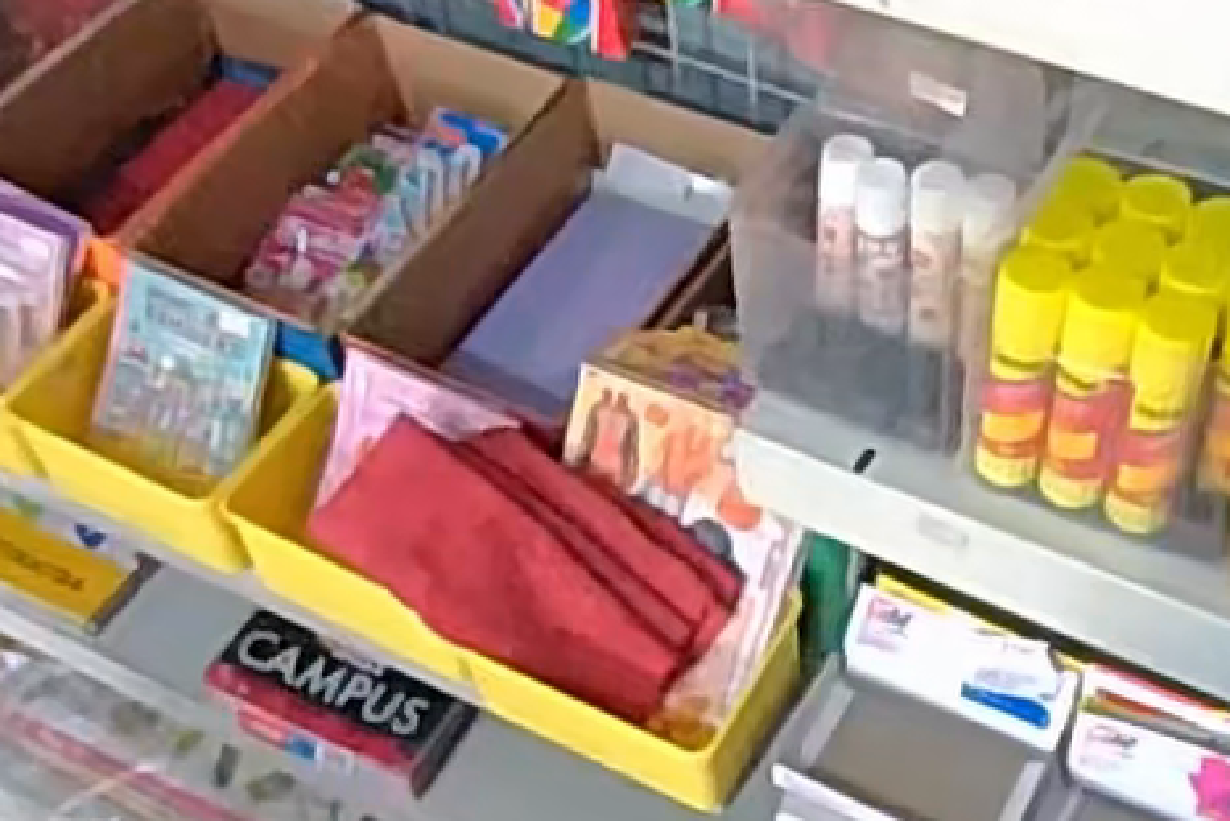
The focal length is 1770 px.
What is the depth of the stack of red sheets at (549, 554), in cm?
89.6
